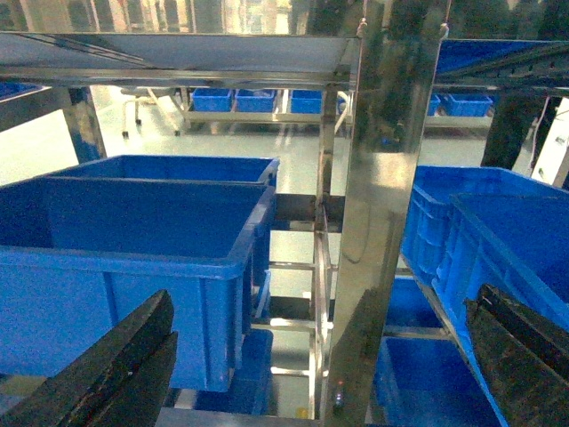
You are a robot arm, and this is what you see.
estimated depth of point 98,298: 14.5 in
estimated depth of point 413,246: 27.9 in
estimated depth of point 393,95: 7.1 in
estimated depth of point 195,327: 14.8 in
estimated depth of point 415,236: 27.7 in
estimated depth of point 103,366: 2.7 in
